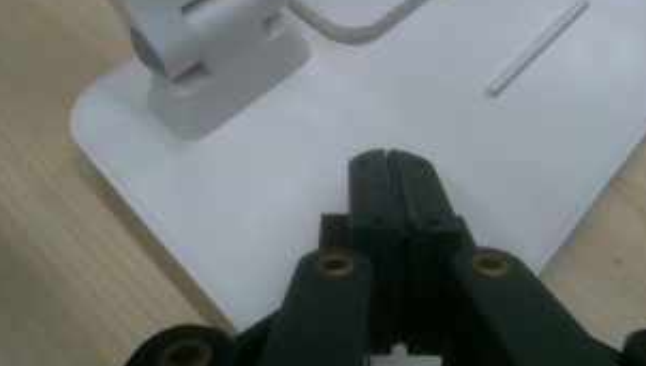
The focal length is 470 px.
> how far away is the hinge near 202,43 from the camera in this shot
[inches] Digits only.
4
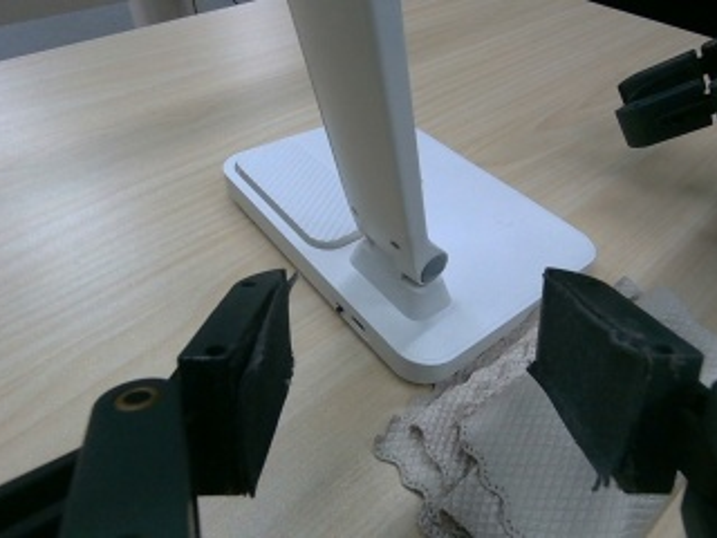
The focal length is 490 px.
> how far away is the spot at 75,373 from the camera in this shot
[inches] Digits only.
8
